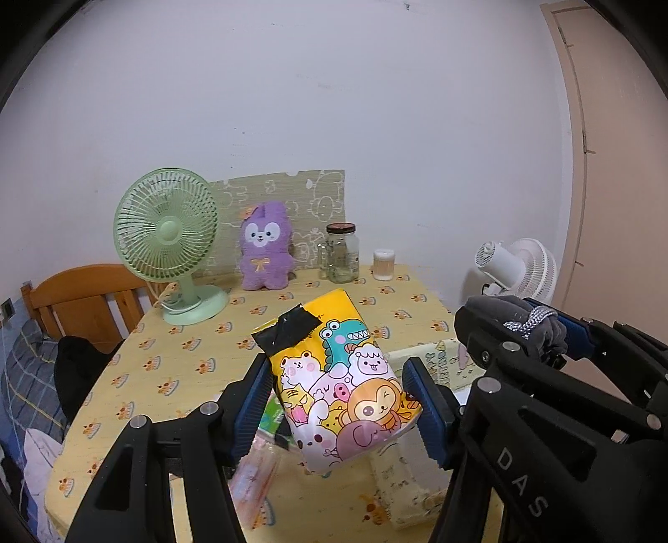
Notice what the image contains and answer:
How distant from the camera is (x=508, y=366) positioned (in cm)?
6.5

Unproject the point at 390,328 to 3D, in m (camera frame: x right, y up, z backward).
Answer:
(0.097, -0.065, -0.458)

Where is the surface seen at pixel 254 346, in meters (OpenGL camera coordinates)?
(-0.143, -0.094, -0.422)

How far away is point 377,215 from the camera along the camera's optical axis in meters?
0.708

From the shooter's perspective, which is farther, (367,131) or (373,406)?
(367,131)

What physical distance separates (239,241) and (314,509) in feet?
1.996

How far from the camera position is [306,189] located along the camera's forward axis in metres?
0.649

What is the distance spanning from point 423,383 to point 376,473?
6.39 inches

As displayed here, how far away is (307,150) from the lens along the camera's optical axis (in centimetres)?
60.1

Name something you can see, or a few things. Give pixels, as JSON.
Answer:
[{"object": "wooden chair", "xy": [89, 301]}]

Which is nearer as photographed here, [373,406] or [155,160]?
[373,406]

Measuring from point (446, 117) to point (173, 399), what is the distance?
37.23 inches

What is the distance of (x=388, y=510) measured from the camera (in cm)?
15.6

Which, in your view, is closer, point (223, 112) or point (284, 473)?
point (284, 473)

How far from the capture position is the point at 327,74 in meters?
0.508

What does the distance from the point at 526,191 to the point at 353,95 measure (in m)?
0.722

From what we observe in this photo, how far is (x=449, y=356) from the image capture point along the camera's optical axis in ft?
0.858

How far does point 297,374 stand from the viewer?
0.329ft
